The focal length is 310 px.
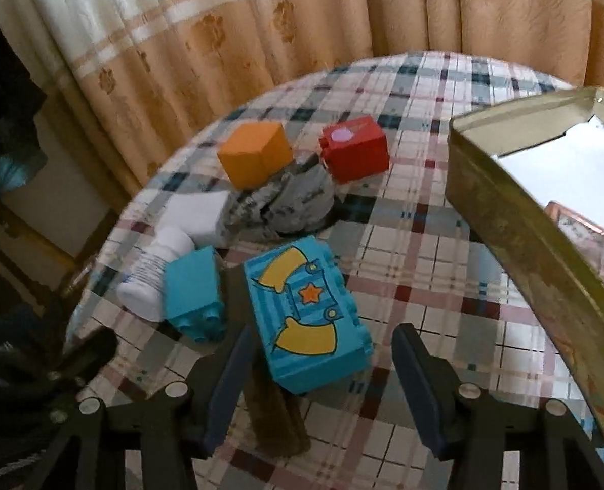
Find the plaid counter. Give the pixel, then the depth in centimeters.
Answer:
[418, 285], 15.5 centimeters

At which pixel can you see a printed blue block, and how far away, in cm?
[307, 310], 12.9 cm

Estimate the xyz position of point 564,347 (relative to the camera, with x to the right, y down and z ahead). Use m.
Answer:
(0.122, 0.048, 0.101)

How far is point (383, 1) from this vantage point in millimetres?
336

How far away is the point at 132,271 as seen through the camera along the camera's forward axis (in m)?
0.166

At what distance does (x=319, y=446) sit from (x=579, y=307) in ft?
0.419

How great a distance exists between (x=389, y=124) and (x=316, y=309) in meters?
0.193

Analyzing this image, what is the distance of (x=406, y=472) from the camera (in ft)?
0.329

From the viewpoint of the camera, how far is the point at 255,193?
191 millimetres

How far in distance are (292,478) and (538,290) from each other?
0.143 m

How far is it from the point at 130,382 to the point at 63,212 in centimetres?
131.5

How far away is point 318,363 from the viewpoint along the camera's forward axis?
114 millimetres

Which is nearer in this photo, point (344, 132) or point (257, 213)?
point (257, 213)

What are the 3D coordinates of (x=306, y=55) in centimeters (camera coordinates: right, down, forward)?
(0.3, -33.3, 47.5)

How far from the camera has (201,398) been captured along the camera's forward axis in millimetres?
74

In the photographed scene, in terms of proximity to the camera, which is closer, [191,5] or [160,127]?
[191,5]

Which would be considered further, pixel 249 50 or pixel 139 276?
pixel 249 50

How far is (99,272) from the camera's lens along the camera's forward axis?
0.713 feet

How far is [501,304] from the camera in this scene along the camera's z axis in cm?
13.4

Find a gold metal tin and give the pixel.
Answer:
(510,224)
